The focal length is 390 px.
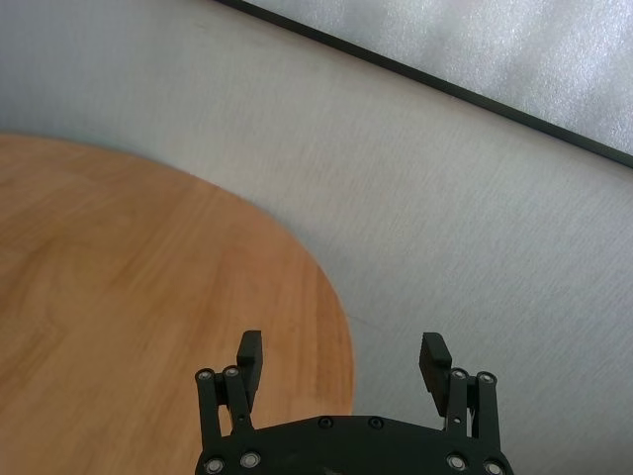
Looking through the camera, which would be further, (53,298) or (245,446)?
(53,298)

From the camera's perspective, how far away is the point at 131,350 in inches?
11.73

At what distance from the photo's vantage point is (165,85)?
21.77 inches

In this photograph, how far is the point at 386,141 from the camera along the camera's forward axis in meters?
0.505

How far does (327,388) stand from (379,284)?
28.0 centimetres

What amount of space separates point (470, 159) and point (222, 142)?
1.120ft

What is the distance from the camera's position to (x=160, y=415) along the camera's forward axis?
263 mm

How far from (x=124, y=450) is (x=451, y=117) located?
0.462m

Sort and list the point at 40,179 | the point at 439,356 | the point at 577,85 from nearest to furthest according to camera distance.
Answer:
the point at 439,356 < the point at 577,85 < the point at 40,179

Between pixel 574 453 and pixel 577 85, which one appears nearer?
pixel 577 85

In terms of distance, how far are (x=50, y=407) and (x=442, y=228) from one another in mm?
460

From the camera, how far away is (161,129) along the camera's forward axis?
0.581m

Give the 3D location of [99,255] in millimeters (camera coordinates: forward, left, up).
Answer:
(375, 210, -16)

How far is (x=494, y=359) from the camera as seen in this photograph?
0.588m

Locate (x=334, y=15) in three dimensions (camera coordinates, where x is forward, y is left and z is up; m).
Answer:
(0.445, -0.021, 0.258)

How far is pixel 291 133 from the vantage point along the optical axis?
0.534 m

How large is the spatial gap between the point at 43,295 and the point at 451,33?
0.470 metres

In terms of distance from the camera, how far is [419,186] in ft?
1.696

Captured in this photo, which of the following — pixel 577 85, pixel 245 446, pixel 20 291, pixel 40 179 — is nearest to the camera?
pixel 245 446

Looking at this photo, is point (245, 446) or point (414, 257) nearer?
point (245, 446)

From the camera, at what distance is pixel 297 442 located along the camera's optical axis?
105 mm

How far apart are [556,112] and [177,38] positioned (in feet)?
1.575

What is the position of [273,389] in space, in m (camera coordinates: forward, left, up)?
(0.311, 0.034, -0.120)
